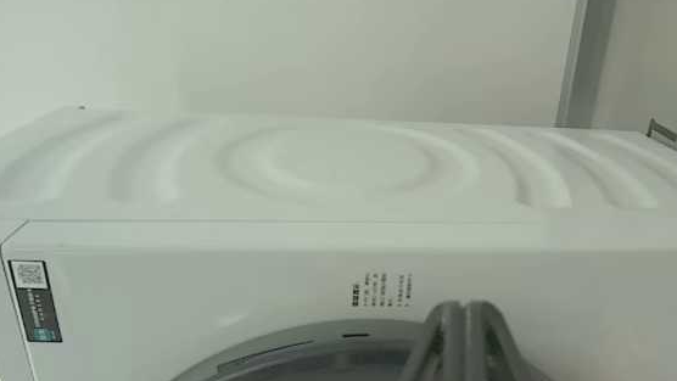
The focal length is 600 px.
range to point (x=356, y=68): 1010mm
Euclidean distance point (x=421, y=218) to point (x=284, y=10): 596mm
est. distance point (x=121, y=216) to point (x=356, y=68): 597mm
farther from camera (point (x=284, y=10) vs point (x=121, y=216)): point (x=284, y=10)
